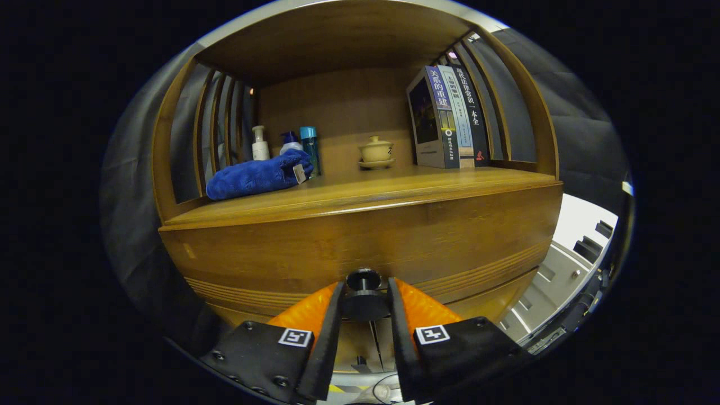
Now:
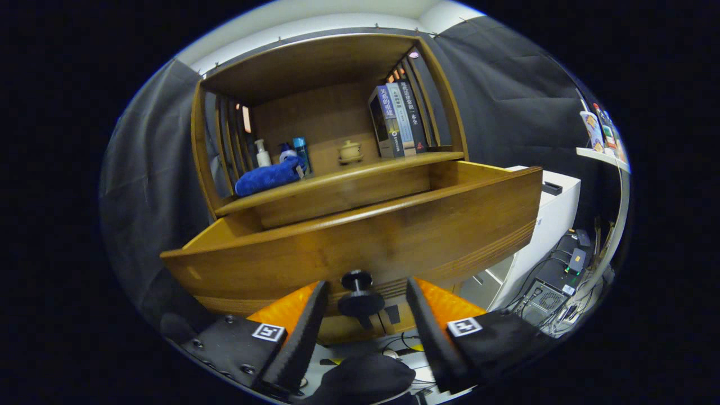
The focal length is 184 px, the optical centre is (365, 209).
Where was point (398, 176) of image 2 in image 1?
hidden
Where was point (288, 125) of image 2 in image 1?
[298, 110]
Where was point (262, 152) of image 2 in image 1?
[259, 142]
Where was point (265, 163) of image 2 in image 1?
[261, 156]
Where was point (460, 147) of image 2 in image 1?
[551, 167]
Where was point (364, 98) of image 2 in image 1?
[401, 87]
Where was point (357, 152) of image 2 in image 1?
[387, 154]
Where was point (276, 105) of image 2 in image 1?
[288, 86]
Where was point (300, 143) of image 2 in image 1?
[309, 133]
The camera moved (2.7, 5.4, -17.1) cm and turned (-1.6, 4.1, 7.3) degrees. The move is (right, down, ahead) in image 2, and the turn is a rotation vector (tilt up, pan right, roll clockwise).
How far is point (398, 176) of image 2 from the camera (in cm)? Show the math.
Match in image 1: hidden, so can't triangulate
Depth by eye ≈ 47.7 cm
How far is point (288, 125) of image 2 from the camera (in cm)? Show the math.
Match in image 1: (298, 110)
Lens distortion: too large to triangulate
Depth by eye ≈ 57.4 cm
